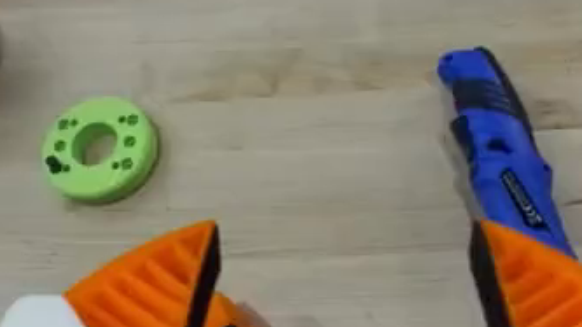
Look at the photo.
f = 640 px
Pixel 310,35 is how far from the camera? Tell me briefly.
It's 0.549 metres away.
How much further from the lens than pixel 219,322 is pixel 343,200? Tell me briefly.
0.111 metres.
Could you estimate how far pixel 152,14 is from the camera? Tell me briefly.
Close to 0.588 metres.
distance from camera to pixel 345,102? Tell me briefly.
Somewhere near 0.516 metres.
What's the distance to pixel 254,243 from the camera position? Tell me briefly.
It's 0.480 metres away.
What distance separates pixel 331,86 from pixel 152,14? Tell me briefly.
Roughly 0.182 metres in a straight line.
